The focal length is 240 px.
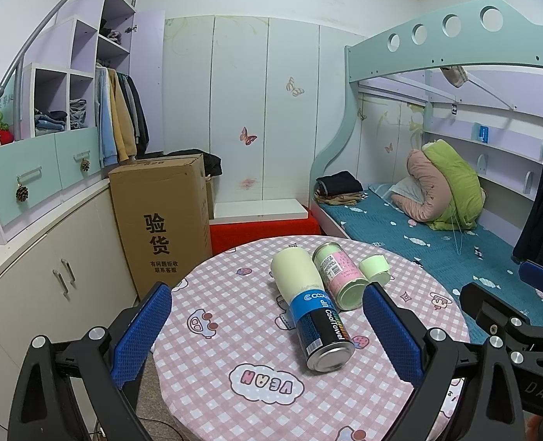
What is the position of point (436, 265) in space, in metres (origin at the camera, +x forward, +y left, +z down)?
(0.952, -0.800, 0.222)

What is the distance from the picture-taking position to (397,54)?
949mm

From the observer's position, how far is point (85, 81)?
794 millimetres

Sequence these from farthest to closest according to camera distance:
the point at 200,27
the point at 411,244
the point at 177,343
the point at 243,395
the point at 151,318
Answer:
the point at 200,27 > the point at 411,244 > the point at 177,343 > the point at 243,395 > the point at 151,318

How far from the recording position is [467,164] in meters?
1.242

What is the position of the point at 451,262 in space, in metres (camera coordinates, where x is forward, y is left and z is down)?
(0.964, -0.925, 0.215)

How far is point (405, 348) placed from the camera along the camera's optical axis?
67mm

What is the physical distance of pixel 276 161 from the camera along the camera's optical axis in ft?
5.826

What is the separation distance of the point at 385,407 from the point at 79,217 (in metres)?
1.052

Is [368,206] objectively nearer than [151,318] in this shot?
No

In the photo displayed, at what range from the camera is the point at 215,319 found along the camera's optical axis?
36.5 centimetres

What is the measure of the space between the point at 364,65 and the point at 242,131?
1.004 m

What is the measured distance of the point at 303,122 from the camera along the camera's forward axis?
1.686 metres

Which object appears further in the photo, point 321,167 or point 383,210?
point 321,167

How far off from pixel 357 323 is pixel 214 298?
25.7 centimetres

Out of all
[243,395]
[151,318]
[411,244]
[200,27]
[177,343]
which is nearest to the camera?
[151,318]

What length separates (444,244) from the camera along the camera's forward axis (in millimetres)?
1132

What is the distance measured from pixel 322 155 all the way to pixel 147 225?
52.72 inches

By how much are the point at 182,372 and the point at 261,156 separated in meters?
1.628

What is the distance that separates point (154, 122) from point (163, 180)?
0.757 metres

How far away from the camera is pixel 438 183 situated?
4.199 ft

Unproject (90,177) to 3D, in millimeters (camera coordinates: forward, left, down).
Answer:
(918, 885, -210)

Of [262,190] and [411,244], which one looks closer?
[411,244]
